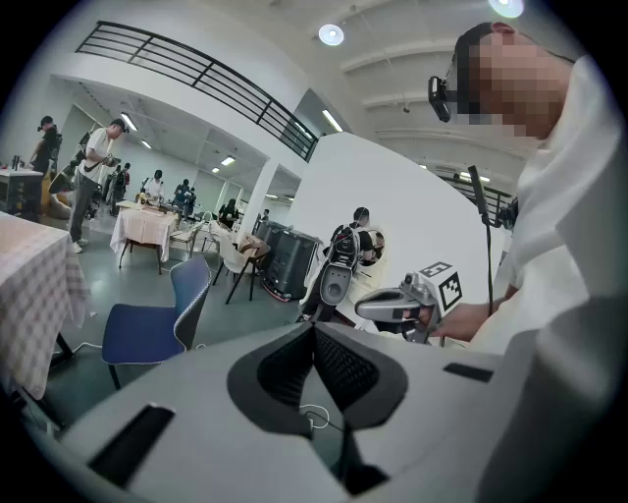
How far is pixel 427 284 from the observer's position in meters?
0.204

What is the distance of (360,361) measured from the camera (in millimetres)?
64

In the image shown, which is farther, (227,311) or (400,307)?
(227,311)

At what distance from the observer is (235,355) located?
63 millimetres

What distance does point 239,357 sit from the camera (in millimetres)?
62

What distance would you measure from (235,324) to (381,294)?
61.54 inches

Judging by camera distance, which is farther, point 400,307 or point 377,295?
point 377,295

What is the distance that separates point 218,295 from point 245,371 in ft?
6.721

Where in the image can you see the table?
[34, 285]

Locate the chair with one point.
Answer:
(147,329)

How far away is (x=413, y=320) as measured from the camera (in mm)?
213

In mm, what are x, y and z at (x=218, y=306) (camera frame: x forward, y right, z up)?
(1472, -1085, -628)

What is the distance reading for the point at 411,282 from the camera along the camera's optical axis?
0.239m

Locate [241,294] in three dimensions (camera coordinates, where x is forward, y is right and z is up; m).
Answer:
(1.886, -0.983, -0.594)

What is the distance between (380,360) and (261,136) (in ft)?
11.480

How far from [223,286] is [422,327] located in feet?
7.390

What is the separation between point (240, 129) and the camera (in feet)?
7.078

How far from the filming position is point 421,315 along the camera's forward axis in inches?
7.81

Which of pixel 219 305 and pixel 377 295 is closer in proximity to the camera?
pixel 377 295
